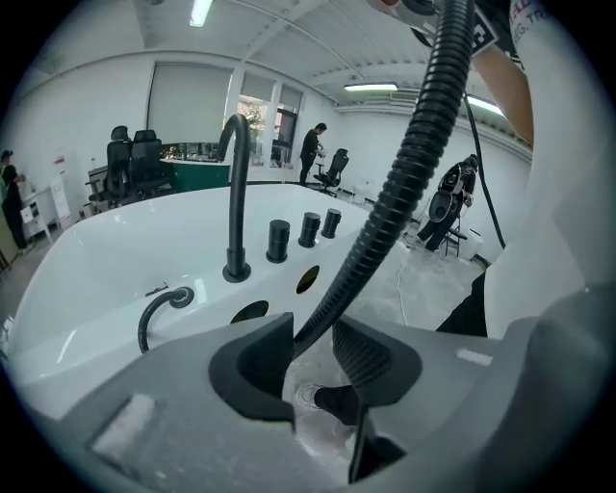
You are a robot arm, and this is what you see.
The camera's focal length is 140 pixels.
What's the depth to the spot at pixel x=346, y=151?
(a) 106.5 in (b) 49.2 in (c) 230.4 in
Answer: a
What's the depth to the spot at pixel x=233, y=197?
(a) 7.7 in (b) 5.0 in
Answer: a
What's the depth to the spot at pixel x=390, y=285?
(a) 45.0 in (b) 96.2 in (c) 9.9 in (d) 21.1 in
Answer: a
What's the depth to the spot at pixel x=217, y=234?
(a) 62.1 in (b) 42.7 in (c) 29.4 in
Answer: c
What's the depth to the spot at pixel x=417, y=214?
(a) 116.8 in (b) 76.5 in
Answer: a
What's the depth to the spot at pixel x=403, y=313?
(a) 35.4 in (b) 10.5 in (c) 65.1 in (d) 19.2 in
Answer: a
